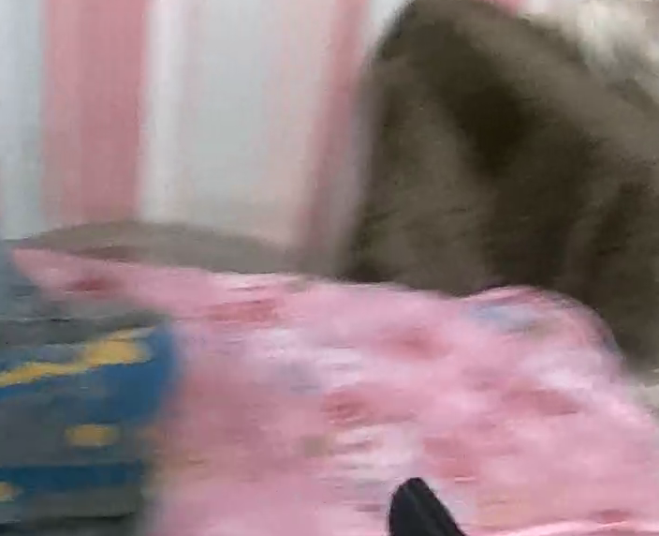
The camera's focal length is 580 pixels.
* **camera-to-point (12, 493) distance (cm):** 18
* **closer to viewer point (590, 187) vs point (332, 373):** point (332, 373)
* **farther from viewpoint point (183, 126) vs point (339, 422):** point (183, 126)
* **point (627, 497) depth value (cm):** 29
